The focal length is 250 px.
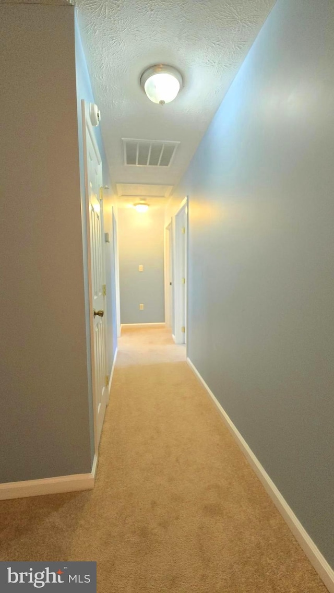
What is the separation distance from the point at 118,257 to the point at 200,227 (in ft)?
9.29

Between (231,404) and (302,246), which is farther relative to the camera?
(231,404)

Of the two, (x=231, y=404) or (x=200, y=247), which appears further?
(x=200, y=247)

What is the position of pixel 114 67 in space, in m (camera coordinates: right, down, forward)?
(-0.33, -1.44, 1.60)

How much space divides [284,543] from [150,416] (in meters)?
1.20

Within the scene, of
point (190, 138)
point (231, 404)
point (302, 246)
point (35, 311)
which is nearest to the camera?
point (302, 246)

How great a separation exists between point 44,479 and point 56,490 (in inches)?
3.7

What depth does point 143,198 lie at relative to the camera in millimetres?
4465

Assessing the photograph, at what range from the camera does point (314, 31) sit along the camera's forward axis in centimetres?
98

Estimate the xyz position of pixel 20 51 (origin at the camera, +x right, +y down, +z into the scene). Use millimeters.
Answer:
(-678, -1133, 1176)

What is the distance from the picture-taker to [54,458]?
1.38 metres

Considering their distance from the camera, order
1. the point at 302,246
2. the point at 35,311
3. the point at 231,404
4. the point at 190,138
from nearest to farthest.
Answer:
the point at 302,246 < the point at 35,311 < the point at 231,404 < the point at 190,138

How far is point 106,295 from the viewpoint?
247 centimetres

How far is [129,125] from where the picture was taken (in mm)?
2254

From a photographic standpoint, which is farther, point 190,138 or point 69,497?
point 190,138

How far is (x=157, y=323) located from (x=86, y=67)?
4.39 metres

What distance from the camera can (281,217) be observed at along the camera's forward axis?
123cm

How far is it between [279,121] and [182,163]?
202 cm

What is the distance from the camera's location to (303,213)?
1073mm

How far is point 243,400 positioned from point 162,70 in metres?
2.17

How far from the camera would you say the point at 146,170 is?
3240 millimetres

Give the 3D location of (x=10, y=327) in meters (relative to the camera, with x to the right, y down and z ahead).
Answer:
(-0.79, 0.16, 1.28)

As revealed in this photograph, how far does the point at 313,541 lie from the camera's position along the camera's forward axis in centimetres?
105
